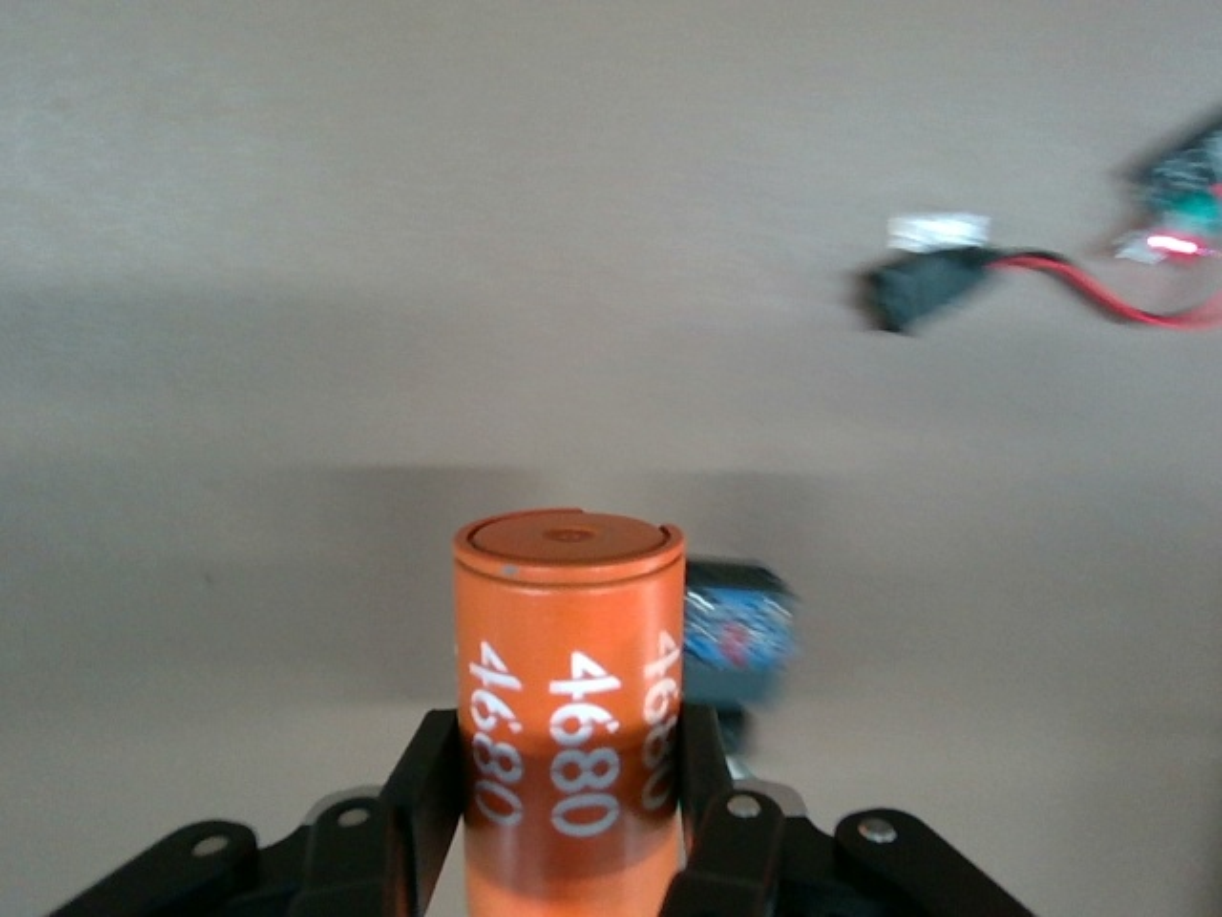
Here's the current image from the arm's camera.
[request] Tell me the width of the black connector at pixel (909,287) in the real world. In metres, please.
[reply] Just about 0.018 metres.
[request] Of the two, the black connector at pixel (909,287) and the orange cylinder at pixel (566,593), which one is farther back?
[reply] I think the black connector.
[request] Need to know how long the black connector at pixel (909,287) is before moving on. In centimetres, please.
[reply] 3.6 centimetres.
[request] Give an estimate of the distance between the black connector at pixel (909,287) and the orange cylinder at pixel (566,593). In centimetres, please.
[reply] approx 15.5 centimetres
